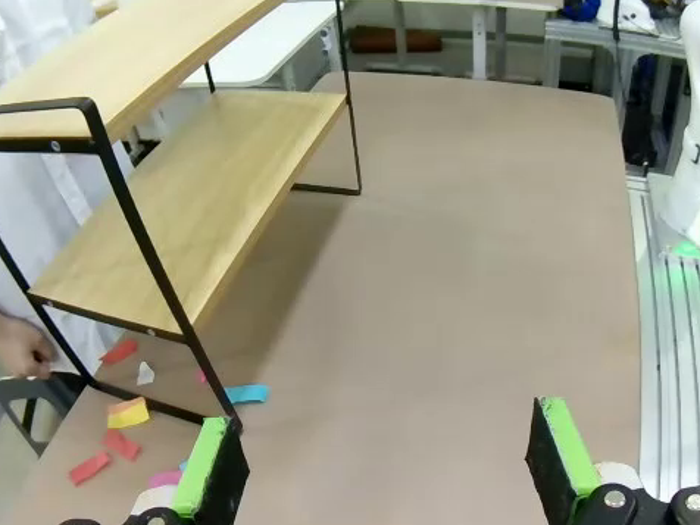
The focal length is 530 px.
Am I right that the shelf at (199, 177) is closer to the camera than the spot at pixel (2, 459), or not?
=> Yes
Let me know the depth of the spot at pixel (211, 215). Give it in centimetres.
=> The camera is 50.7 centimetres from the spot at pixel (211, 215).
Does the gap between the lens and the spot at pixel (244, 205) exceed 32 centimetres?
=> Yes
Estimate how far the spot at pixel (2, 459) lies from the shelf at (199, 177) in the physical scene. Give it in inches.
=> My estimate is 57.7 inches.
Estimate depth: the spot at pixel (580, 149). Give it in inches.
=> Estimated at 31.7 inches.
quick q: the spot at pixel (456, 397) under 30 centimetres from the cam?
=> No
